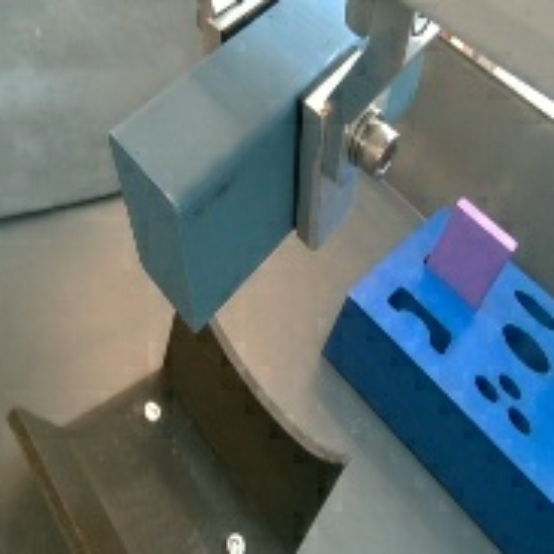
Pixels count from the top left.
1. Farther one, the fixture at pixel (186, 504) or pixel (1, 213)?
pixel (1, 213)
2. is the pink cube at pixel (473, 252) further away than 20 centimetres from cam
yes
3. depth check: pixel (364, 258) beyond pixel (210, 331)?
yes
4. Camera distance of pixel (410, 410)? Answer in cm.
approximately 34.7 centimetres
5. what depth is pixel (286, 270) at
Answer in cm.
approximately 43.3 centimetres
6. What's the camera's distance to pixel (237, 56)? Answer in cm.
approximately 13.6 centimetres
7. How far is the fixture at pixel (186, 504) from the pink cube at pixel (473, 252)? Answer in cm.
approximately 28.1 centimetres
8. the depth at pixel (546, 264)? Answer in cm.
approximately 54.5 centimetres
